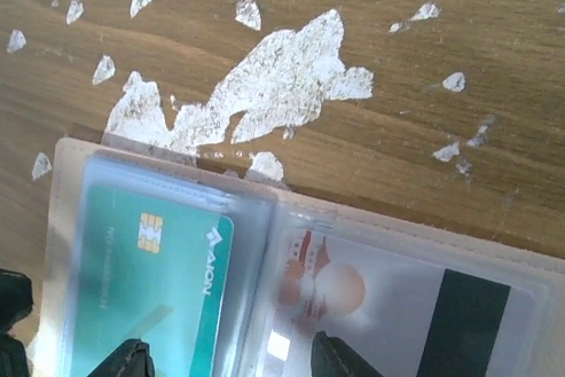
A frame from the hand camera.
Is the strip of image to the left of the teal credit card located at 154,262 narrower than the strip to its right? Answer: yes
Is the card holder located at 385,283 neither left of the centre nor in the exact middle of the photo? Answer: yes
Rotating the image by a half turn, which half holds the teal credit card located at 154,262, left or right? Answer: right
